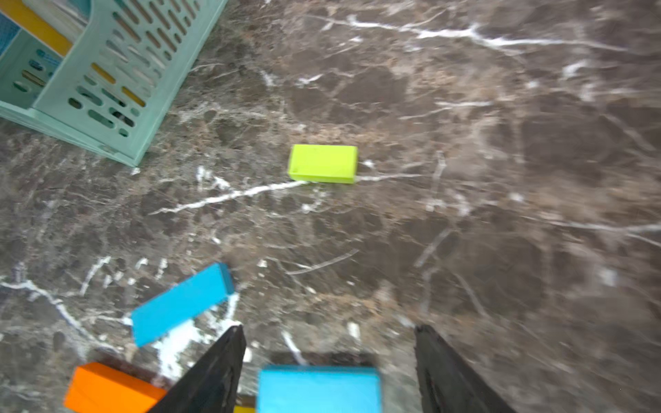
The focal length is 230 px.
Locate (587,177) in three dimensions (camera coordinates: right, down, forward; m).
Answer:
(0.211, -0.023, 0.188)

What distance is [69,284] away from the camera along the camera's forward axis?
241mm

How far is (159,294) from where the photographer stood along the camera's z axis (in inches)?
8.78

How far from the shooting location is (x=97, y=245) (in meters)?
0.248

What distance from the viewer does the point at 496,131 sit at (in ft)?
0.688

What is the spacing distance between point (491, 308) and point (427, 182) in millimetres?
103

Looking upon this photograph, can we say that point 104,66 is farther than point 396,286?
Yes

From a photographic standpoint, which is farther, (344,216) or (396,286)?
(344,216)

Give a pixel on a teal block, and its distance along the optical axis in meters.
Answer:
(318, 388), 0.167 meters

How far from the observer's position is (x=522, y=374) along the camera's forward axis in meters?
0.162

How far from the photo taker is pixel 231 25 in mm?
303

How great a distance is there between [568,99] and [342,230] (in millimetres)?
230

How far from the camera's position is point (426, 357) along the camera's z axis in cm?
8.4

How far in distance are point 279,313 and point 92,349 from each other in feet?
0.621

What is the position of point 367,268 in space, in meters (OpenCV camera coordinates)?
(0.033, 0.048, 0.197)

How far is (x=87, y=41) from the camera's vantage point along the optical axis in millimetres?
201

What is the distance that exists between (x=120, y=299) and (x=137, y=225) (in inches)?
2.72
